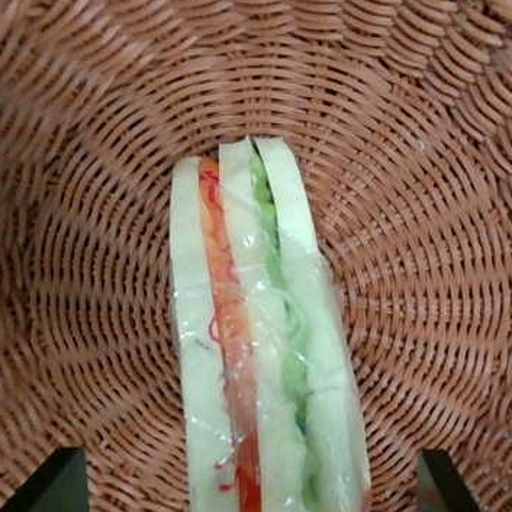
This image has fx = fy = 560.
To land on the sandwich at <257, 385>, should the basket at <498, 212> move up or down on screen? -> down
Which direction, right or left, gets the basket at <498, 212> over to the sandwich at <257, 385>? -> left
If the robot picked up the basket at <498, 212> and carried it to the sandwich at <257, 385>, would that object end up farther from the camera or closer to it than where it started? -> closer
